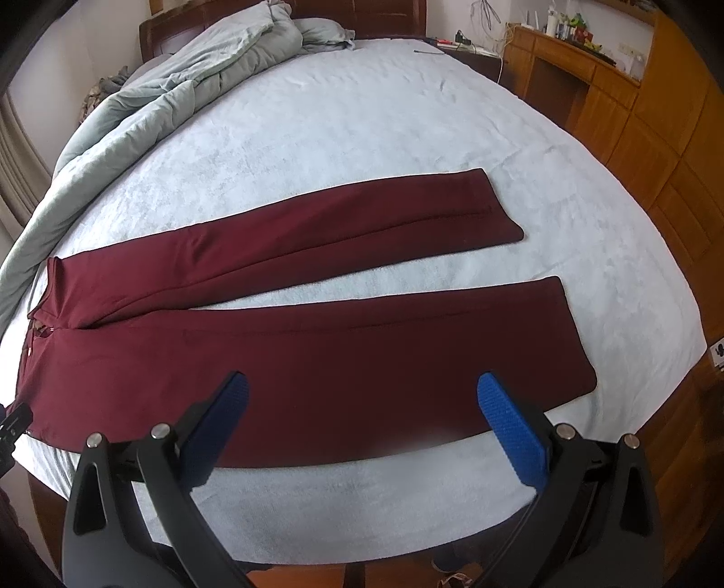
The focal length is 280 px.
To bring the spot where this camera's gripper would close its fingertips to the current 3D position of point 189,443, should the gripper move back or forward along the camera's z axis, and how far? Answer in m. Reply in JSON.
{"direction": "back", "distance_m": 0.067}

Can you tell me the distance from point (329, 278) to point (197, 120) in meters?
0.803

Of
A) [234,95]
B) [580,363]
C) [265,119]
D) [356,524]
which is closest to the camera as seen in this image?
[356,524]

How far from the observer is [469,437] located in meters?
0.204

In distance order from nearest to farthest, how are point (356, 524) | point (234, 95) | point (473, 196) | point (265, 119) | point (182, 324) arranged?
point (356, 524) < point (182, 324) < point (473, 196) < point (265, 119) < point (234, 95)

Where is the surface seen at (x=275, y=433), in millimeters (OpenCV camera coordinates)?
(-78, 119, 216)

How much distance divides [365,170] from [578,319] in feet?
1.170

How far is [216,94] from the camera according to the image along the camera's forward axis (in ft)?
2.275

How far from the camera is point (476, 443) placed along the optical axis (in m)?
0.201

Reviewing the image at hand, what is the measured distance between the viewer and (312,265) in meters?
0.302

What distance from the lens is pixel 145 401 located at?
0.747ft

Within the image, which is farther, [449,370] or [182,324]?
[182,324]

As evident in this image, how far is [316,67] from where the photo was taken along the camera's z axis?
2.514ft

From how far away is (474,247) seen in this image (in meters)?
0.299

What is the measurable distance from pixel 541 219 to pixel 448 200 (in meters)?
0.140

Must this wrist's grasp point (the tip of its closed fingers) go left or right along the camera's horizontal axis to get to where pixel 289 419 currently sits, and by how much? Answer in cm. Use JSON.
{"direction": "left", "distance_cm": 6.6}

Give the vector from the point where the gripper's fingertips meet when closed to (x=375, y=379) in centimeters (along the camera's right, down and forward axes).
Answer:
(0.9, 3.4, 10.7)

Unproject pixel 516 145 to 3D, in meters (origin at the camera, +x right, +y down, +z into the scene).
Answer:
(0.299, -0.300, 0.424)

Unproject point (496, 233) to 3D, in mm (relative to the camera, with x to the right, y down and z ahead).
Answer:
(163, -80, 309)

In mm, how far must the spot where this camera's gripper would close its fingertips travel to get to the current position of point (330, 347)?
128

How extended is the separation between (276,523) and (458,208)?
40.3cm

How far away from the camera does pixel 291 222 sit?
1.121 feet

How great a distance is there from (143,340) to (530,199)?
1.859 ft

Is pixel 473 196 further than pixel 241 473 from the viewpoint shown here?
Yes

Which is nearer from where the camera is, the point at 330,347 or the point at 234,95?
the point at 330,347

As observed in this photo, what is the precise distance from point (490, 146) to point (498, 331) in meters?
0.369

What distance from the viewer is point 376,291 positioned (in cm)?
28.0
